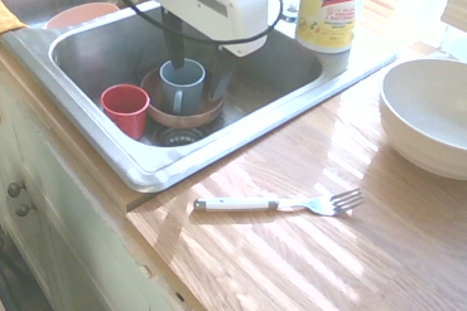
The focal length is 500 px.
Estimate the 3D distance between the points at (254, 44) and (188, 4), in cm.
10.1
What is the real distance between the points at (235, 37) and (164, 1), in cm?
13.4
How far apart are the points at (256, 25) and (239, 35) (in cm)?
2.1
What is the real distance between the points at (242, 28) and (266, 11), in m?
0.034
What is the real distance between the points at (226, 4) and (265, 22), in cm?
4.6
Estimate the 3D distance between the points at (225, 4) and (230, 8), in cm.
1.2
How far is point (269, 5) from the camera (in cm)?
53.0
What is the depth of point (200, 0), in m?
0.571
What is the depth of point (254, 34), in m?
0.533
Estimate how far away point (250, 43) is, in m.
0.535
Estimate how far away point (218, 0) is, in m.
0.545
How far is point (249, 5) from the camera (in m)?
0.514
